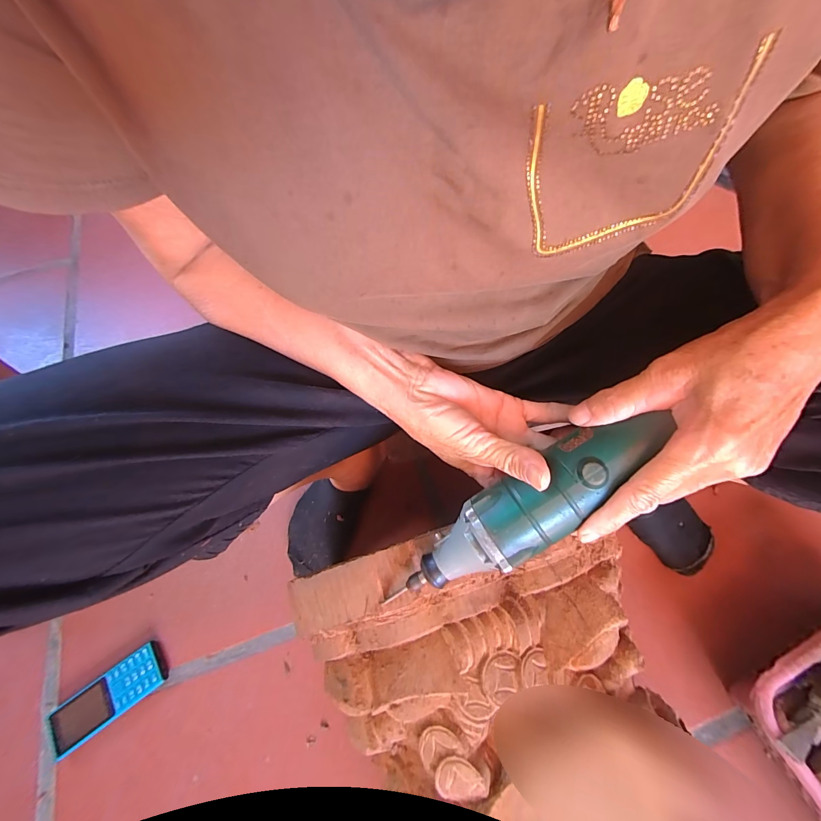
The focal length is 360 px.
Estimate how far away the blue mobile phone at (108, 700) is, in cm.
42.6
